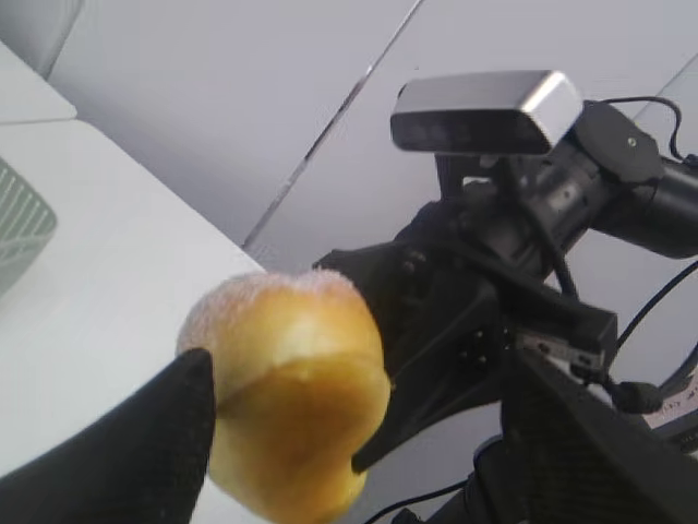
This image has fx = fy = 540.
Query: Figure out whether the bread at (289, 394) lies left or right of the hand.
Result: left
